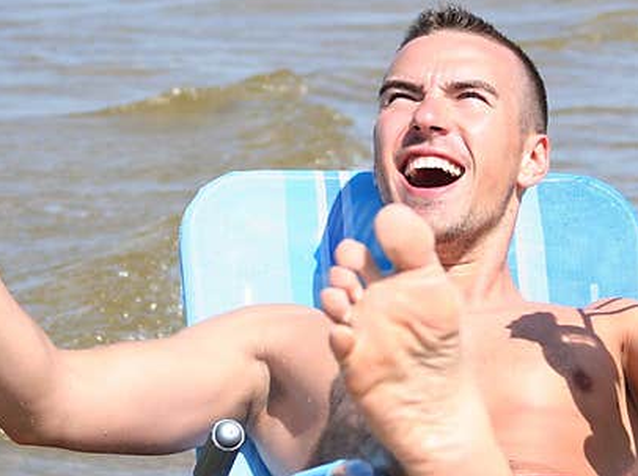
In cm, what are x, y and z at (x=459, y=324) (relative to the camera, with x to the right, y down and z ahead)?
(18, 11, 525)

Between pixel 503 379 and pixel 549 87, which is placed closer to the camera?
pixel 503 379

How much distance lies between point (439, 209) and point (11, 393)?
5.33 ft

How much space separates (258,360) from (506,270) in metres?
1.17

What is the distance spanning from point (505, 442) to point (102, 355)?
2.38 feet

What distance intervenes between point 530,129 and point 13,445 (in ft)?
11.7

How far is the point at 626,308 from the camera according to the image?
7706 millimetres

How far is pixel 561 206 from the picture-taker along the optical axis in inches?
356

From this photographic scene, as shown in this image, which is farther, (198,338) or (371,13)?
(371,13)

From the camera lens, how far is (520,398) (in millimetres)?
7089

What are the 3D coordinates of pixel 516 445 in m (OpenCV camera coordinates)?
(0.34, 0.36, 6.94)

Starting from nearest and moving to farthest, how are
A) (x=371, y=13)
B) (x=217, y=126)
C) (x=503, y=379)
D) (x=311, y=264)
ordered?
(x=503, y=379), (x=311, y=264), (x=217, y=126), (x=371, y=13)

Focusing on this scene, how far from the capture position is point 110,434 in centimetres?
668

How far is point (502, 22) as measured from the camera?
2160 cm

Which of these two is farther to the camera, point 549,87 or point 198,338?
point 549,87

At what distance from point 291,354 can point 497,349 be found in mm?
372

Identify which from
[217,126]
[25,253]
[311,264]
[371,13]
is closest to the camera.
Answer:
[311,264]

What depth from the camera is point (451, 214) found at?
25.3 feet

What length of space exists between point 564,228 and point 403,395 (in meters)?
3.79

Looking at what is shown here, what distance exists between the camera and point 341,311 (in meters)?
5.25

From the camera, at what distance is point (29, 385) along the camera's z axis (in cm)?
629

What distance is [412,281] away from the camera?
5218 millimetres

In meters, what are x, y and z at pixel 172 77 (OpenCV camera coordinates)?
(-0.69, -0.75, 19.02)
